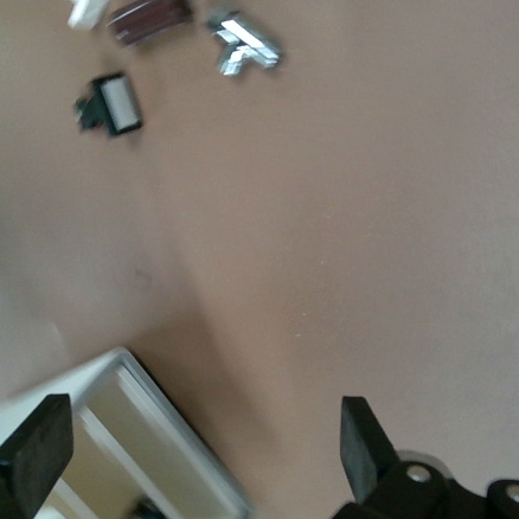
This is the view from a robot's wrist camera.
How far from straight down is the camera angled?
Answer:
35 degrees.
